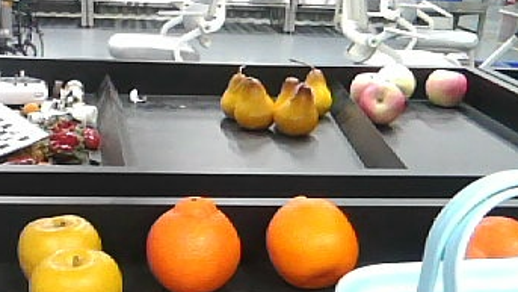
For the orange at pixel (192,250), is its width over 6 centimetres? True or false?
true
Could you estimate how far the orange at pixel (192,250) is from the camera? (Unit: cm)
approximately 70.5 centimetres
